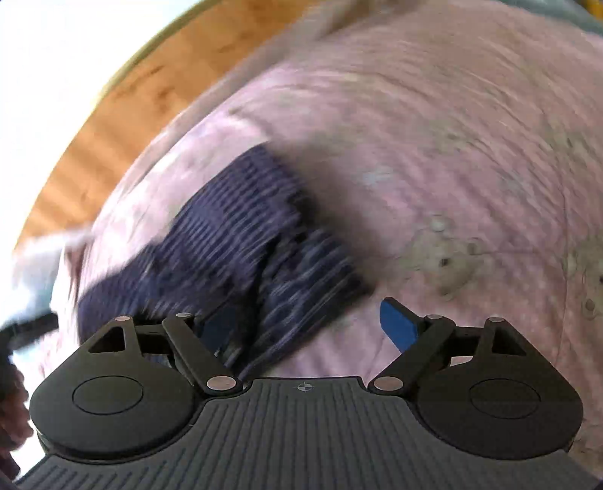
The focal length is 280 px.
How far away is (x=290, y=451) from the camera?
4.1 centimetres

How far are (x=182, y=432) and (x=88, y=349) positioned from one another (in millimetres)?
48

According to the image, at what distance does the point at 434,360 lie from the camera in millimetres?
69

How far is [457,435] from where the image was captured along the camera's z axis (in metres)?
0.040

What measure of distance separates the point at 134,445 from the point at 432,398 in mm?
64

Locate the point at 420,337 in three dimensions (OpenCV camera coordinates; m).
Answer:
(0.037, 0.029, 0.080)

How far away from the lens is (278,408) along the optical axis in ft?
0.172

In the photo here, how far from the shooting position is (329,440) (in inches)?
1.71

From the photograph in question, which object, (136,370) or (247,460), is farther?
(136,370)

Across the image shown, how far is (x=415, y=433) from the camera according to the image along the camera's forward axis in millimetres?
43

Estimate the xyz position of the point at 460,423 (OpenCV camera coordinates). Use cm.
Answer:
(3.3, 3.7, 4.3)

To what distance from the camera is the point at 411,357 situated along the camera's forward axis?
0.227ft

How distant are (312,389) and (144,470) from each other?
4.1 cm

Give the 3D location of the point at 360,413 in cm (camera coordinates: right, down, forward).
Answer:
(1.2, 3.5, 5.0)

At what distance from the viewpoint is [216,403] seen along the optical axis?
0.174 ft

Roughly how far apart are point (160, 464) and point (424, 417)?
2.09 inches

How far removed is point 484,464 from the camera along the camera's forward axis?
0.031 meters

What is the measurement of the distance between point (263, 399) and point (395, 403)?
29 millimetres

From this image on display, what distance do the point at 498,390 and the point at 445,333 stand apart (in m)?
0.032
